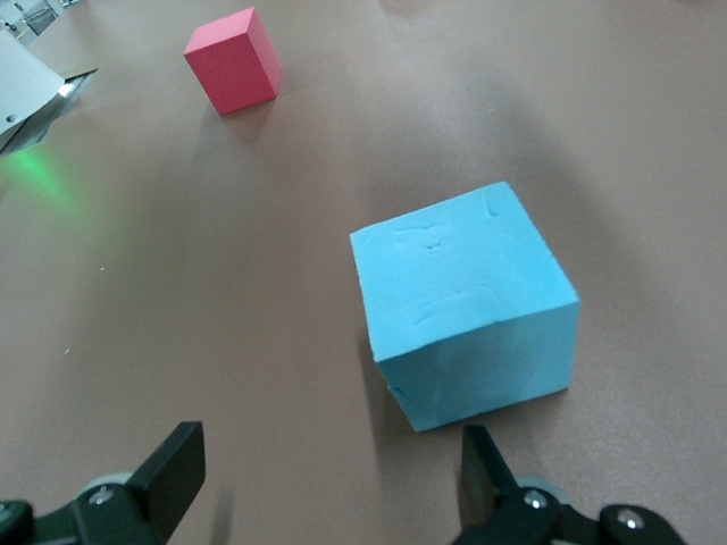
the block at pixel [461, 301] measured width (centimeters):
6.4
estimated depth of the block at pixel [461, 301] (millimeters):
139
